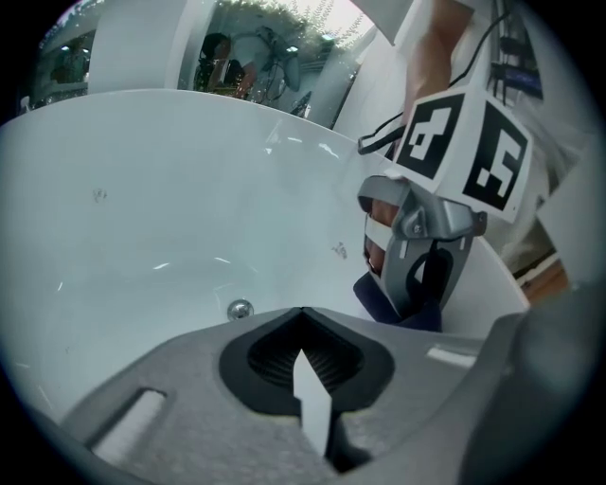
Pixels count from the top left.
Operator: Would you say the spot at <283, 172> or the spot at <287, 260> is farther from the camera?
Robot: the spot at <287, 260>
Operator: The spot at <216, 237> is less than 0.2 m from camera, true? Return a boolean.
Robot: false
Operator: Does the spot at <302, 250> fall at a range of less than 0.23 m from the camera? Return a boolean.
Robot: false
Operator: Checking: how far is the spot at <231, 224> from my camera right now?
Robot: 0.336 m
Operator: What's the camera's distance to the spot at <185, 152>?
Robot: 0.230 m
